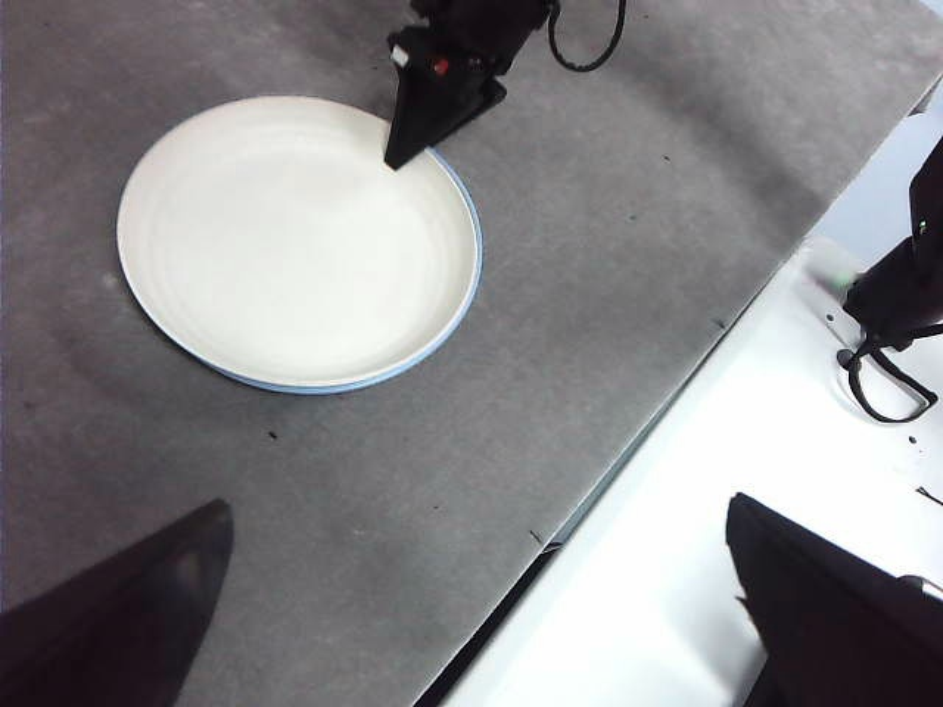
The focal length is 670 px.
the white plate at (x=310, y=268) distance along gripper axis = 0.311 m
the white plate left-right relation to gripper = Left
